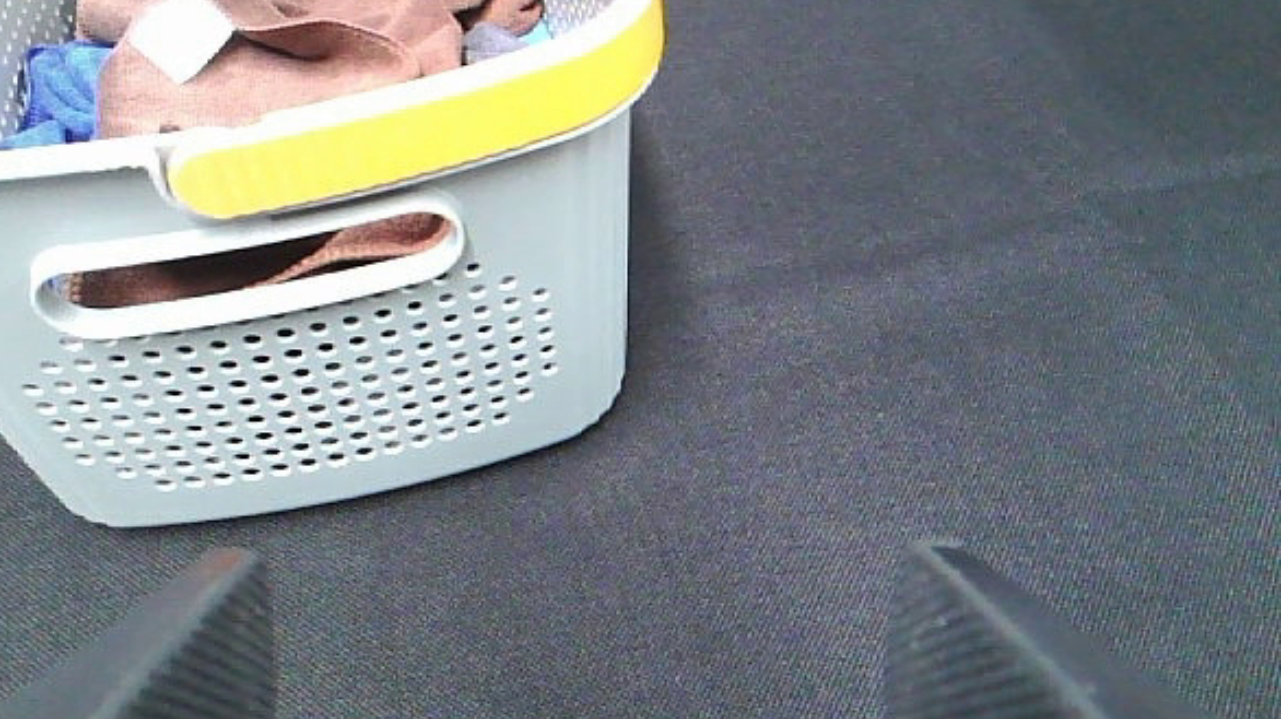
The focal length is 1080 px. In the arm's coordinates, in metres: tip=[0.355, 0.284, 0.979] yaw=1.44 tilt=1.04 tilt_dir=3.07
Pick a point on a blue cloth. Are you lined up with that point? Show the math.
Blue cloth: at (60, 84)
Going straight down, the gripper lands: below the image
Gap right in the image ≈ -0.241 m
Gap up in the image ≈ 0.339 m
Image right, in the arm's axes = (cos(yaw), sin(yaw)) = (cos(1.44), sin(1.44)) = (0.130, 0.991)
Image up, in the arm's axes = (-sin(yaw), cos(yaw)) = (-0.991, 0.130)
Move = gap right × image right + gap up × image up = -0.241 × (0.130, 0.991) + 0.339 × (-0.991, 0.130) = (-0.367, -0.195) m
Goal = tip + move = (0.355, 0.284) + (-0.367, -0.195) = (-0.012, 0.089) m
Length of the move = √((-0.367)² + (-0.195)²) = 0.416 m
Lined up (within 0.02 m)? 0.416 ≥ 0.02, so no
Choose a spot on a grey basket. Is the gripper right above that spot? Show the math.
Grey basket: at (322, 392)
Going straight down, the gripper lands: below the image
Gap right in the image ≈ -0.101 m
Gap up in the image ≈ 0.166 m
Image right, in the arm's axes = (cos(yaw), sin(yaw)) = (cos(1.44), sin(1.44)) = (0.130, 0.991)
Image up, in the arm's axes = (-sin(yaw), cos(yaw)) = (-0.991, 0.130)
Move = gap right × image right + gap up × image up = -0.101 × (0.130, 0.991) + 0.166 × (-0.991, 0.130) = (-0.178, -0.079) m
Goal = tip + move = (0.355, 0.284) + (-0.178, -0.079) = (0.177, 0.205) m
Length of the move = √((-0.178)² + (-0.079)²) = 0.195 m
Lined up (within 0.02 m)? 0.195 ≥ 0.02, so no
